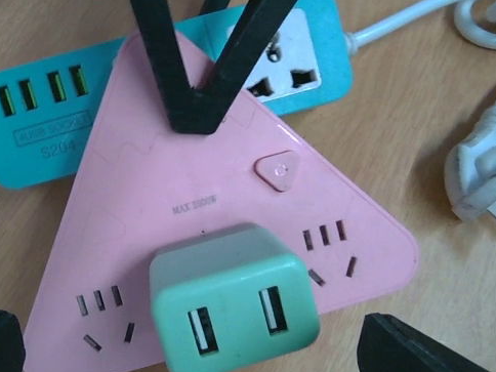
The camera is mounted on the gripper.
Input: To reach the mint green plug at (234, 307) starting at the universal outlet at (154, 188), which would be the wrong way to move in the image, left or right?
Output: Left.
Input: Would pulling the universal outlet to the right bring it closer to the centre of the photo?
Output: Yes.
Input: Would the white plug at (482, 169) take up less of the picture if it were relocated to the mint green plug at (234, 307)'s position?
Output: No.
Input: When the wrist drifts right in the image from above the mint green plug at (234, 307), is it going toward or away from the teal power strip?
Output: Away from.
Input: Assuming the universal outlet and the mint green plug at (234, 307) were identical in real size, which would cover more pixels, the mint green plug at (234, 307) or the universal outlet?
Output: The mint green plug.
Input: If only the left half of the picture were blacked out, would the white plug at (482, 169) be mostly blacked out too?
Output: No.
